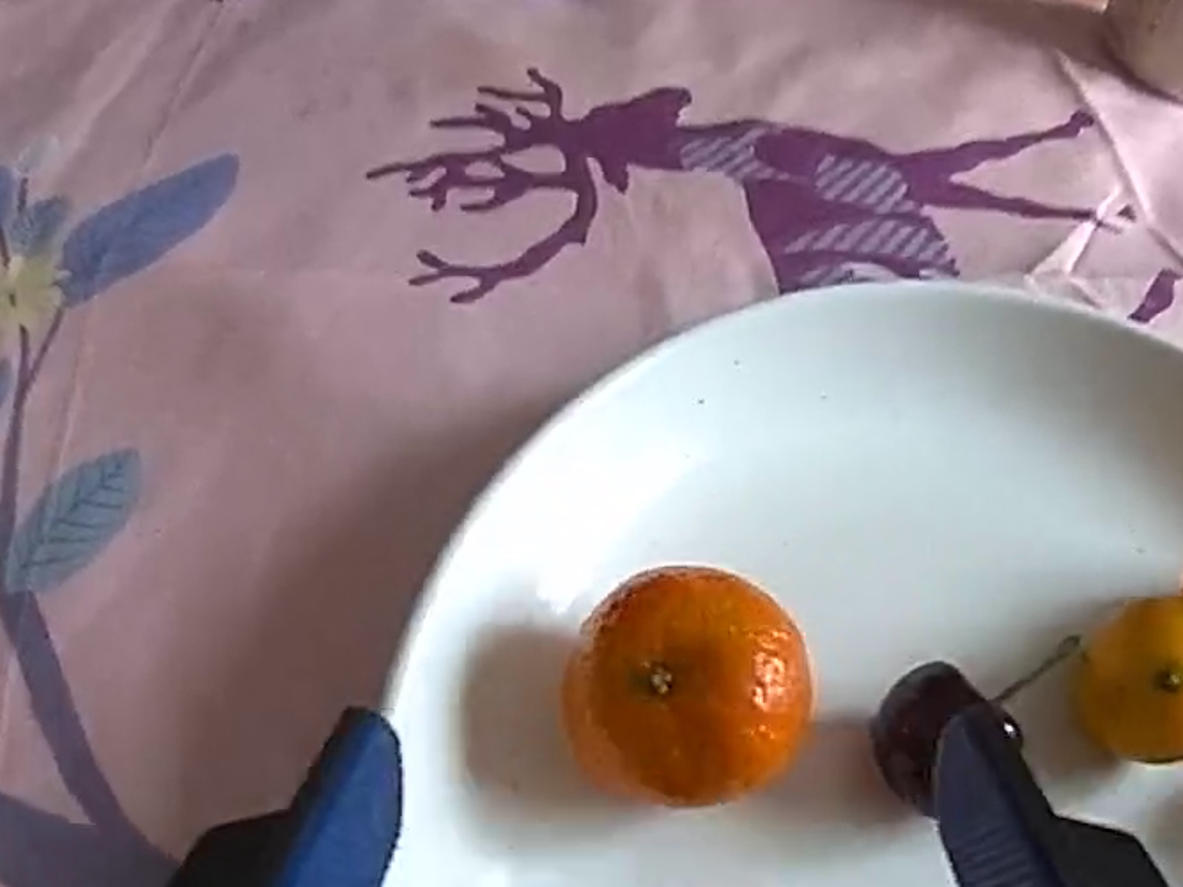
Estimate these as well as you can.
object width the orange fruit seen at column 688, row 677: 0.045 metres.
